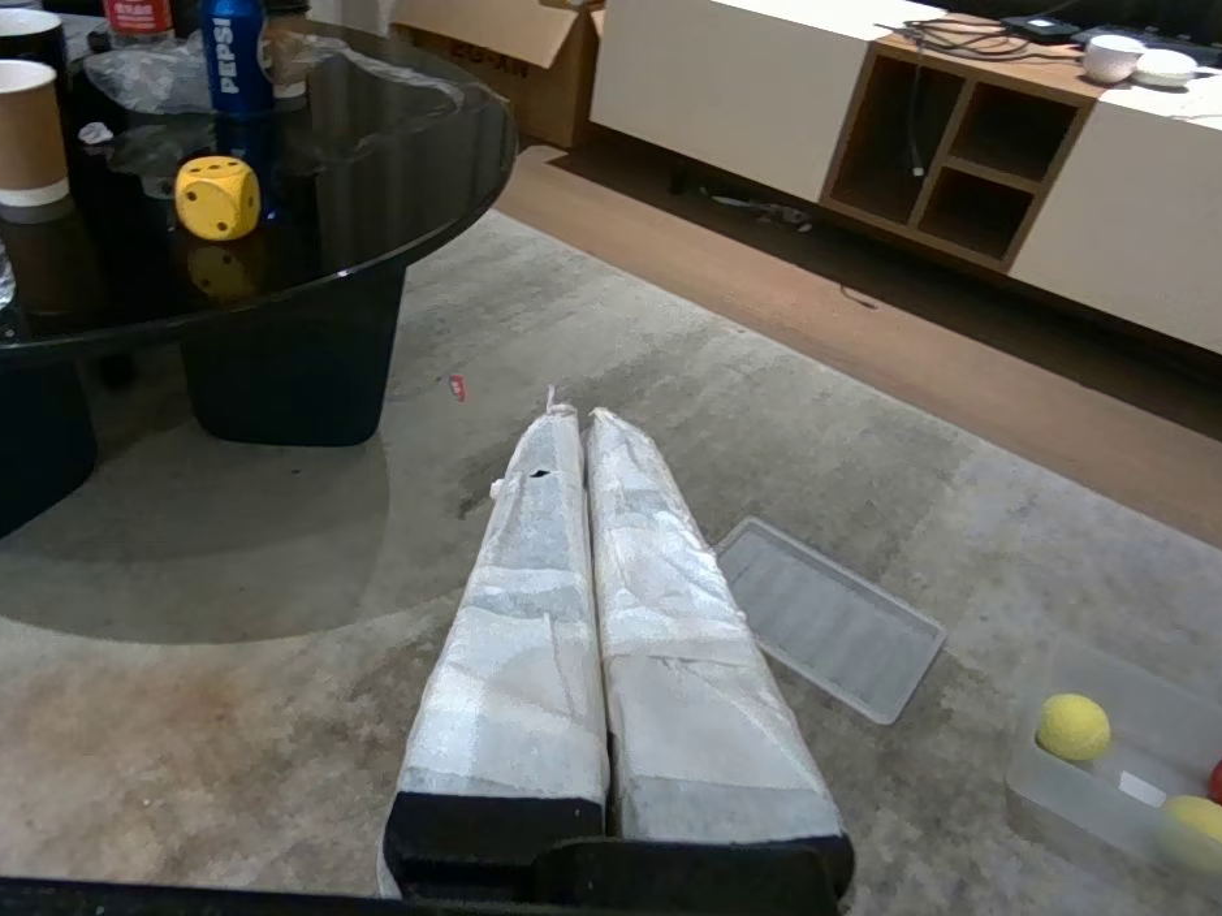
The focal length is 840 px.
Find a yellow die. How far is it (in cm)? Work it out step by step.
Position in the image: (219, 199)
Edges: (175, 198), (259, 198)
Span in pixels = 259 - 175 = 84 px
Physical span ≈ 6.2 cm
Distance = focal length · physical span / span in pixels = 840 · 6.2 / 84 = 62.0 cm
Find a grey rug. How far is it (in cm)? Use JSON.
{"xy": [109, 704], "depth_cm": 83.0}
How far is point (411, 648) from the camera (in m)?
0.908
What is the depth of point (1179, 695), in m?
0.849
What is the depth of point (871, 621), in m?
0.982
